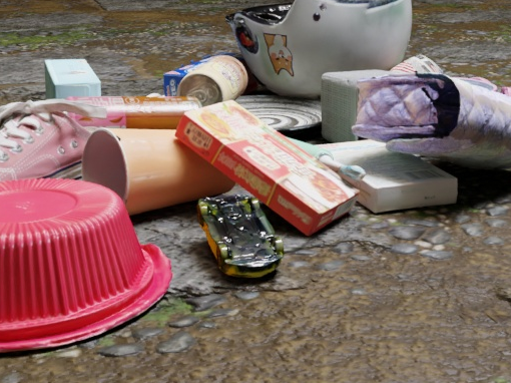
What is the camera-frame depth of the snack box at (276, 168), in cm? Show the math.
Edges: (193, 109), (339, 218)
Physical span parallel to the image plane ≈ 15.7 cm
Span in the image = √((339 - 193)² + (218 - 109)²) = 182 px
Focal length ≈ 920 px
Depth = focal length · physical span / span in the image = 920 · 15.7 / 182 = 79.4 cm
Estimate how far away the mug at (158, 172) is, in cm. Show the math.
Edges: (82, 178), (229, 178)
Physical span parallel to the image plane ≈ 12.9 cm
Span in the image = 229 - 82 = 147 px
Depth = focal length · physical span / span in the image = 920 · 12.9 / 147 = 80.7 cm
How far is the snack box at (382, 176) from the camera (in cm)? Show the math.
Edges: (318, 144), (457, 199)
Physical span parallel to the image plane ≈ 14.4 cm
Span in the image = √((457 - 318)² + (199 - 144)²) = 149 px
Depth = focal length · physical span / span in the image = 920 · 14.4 / 149 = 88.9 cm
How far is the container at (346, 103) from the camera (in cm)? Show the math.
Edges: (355, 70), (355, 141)
Physical span parallel to the image plane ≈ 7.9 cm
Span in the image = 141 - 70 = 71 px
Depth = focal length · physical span / span in the image = 920 · 7.9 / 71 = 102.4 cm
